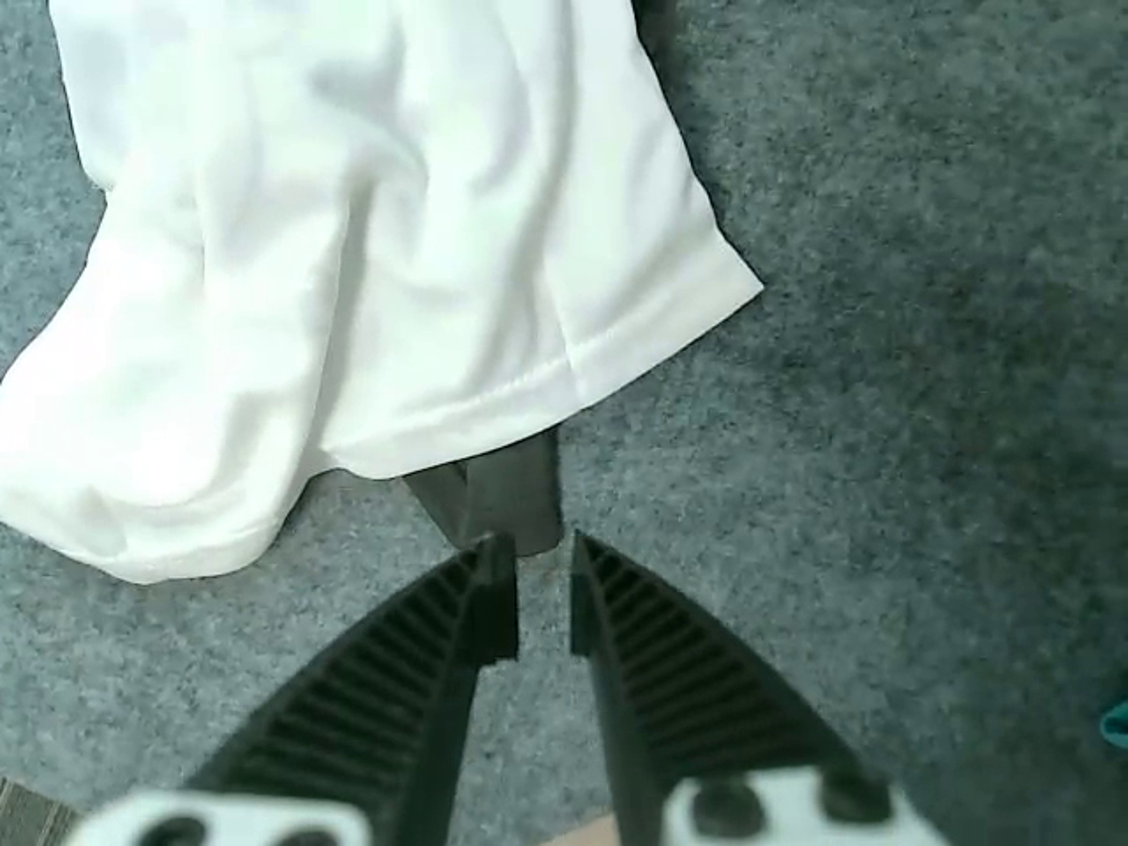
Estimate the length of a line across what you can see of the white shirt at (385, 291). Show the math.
Physical size ≈ 20.5 cm
Edges: (71, 291), (758, 291)
Size in the image = 758 - 71 = 687 px
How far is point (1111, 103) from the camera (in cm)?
23.2
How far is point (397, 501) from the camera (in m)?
0.258
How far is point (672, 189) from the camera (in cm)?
22.1
